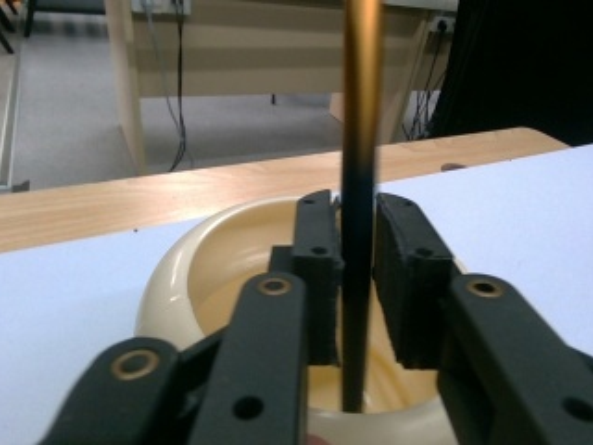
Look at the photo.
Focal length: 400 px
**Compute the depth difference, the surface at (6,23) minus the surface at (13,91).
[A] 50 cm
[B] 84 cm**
B

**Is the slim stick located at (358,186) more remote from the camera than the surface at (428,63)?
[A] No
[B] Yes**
A

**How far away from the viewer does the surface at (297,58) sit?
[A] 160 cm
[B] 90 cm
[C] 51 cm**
A

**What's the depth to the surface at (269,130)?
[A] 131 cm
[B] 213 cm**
B

